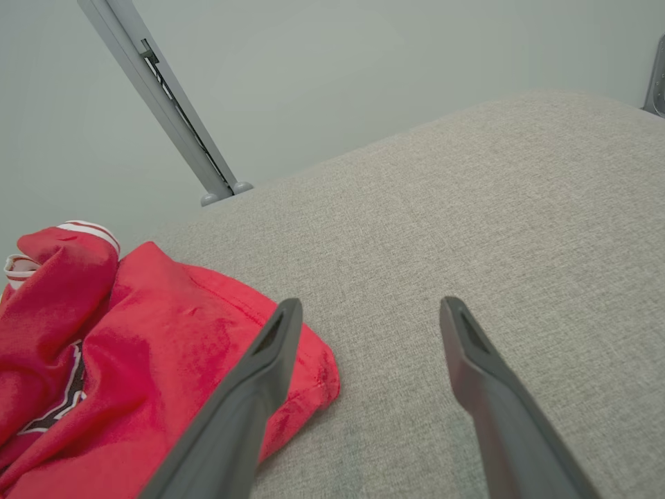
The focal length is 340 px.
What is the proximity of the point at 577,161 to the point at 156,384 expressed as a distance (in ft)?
0.973

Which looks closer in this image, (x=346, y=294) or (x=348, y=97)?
(x=346, y=294)

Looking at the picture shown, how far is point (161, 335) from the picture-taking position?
17.4 centimetres

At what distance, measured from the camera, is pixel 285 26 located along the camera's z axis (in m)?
0.574

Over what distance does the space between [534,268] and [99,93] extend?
690mm

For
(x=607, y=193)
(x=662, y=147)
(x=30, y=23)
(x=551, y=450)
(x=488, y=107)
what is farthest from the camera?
(x=30, y=23)

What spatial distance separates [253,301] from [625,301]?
200 millimetres

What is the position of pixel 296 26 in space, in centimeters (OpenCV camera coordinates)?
(-5.5, -35.3, 57.5)

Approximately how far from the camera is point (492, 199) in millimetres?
231

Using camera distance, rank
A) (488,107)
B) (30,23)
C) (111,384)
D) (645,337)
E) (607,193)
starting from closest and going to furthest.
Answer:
(645,337), (111,384), (607,193), (488,107), (30,23)

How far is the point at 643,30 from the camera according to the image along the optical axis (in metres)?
0.642

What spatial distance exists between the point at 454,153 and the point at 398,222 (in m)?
0.104

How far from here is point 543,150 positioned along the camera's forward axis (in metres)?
0.259

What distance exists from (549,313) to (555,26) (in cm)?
71.9

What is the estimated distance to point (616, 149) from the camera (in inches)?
9.29

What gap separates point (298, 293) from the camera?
216 millimetres

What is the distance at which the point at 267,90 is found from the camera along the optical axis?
625mm

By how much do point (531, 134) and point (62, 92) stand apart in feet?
2.243

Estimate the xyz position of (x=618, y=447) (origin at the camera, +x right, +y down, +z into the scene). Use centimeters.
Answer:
(10.3, 7.1, 10.6)

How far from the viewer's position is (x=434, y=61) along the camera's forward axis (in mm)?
632

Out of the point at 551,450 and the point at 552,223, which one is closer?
the point at 551,450

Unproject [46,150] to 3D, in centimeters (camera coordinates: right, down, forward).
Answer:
(-48.9, -16.8, 63.2)

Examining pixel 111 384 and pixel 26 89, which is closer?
pixel 111 384
